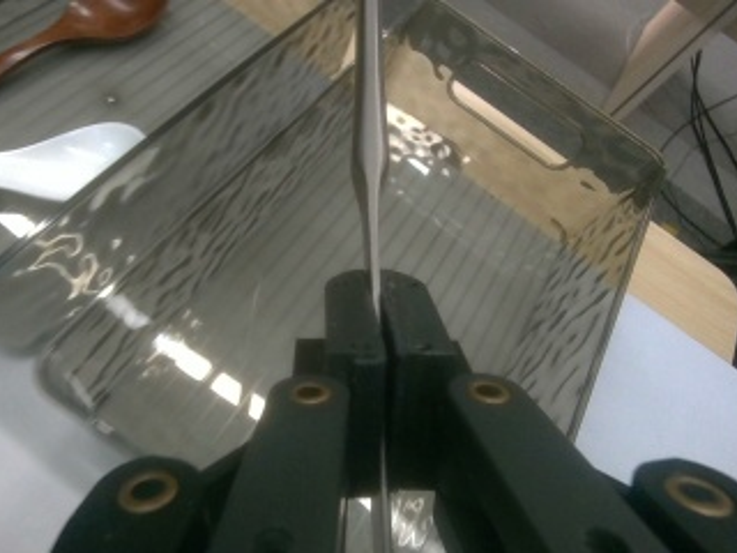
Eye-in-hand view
[INFO] more distant of point [698, 229] / point [480, 457]: point [698, 229]
[INFO] deeper of point [606, 376] and point [381, 429]: point [606, 376]
[INFO] point [459, 471] vs point [613, 307] farther: point [613, 307]
[INFO] range point [480, 457] to point [459, 471] (centimeters): 0.9
[INFO] true distance point [613, 307] to point [698, 229] (centimeters): 139.9
[INFO] point [468, 445] depth estimate (centimeters): 6.5
